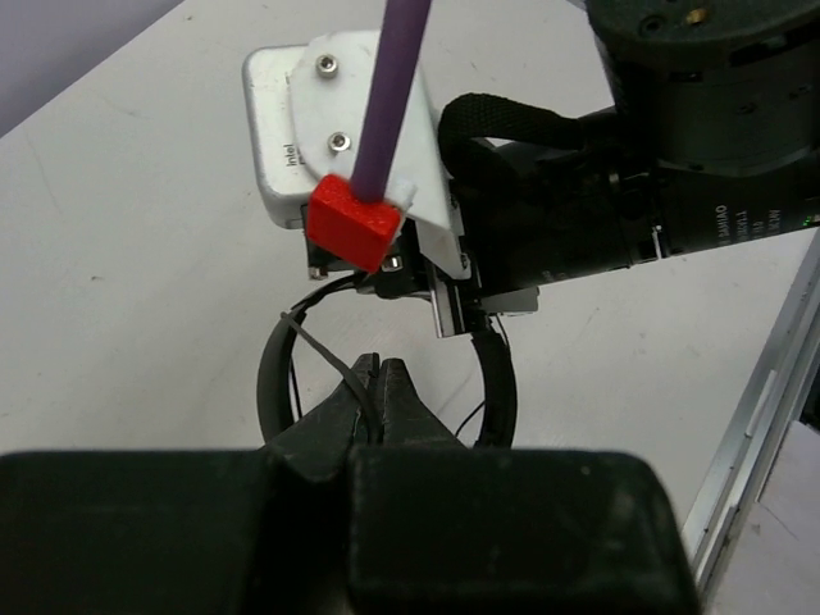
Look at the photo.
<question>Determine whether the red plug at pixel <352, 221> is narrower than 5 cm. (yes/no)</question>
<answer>yes</answer>
